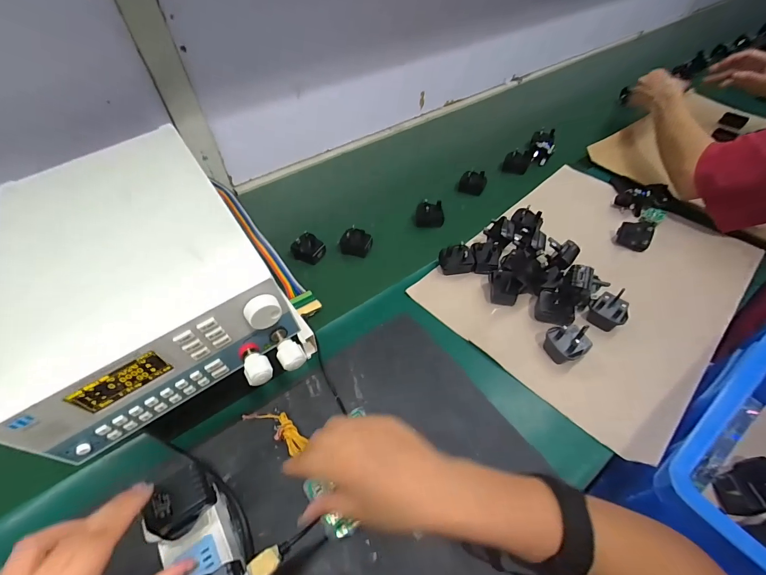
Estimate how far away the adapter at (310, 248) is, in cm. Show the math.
Opposite edges: (296, 238), (320, 260)
True span ~ 5.5 cm
Apparent span = sqrt((320 - 296)**2 + (260 - 238)**2) = 33 px
Focal length ~ 350 px
Distance from the camera = focal length * true span / apparent span = 350 * 5.5 / 33 = 58.3 cm
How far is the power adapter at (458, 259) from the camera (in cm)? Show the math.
Opposite edges: (438, 259), (474, 259)
True span ~ 5.8 cm
Apparent span = 474 - 438 = 36 px
Distance from the camera = focal length * true span / apparent span = 350 * 5.8 / 36 = 56.4 cm
